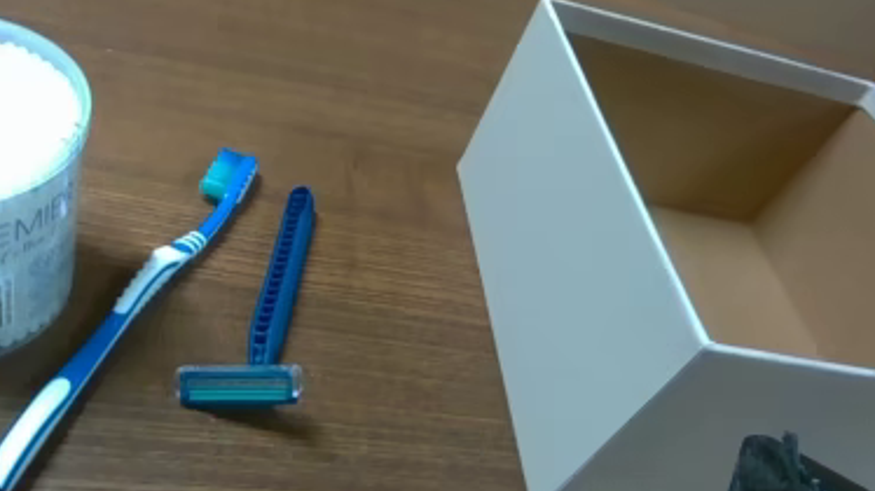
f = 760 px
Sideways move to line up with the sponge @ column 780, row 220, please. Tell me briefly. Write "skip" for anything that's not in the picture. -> skip
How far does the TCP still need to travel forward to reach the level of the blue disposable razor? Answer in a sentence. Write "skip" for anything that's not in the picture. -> Looking down the gripper's axis, the fingertips are behind the blue disposable razor by 6.9 inches.
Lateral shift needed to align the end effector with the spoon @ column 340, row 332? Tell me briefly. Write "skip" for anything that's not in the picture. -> skip
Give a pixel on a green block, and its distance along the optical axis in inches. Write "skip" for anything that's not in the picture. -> skip
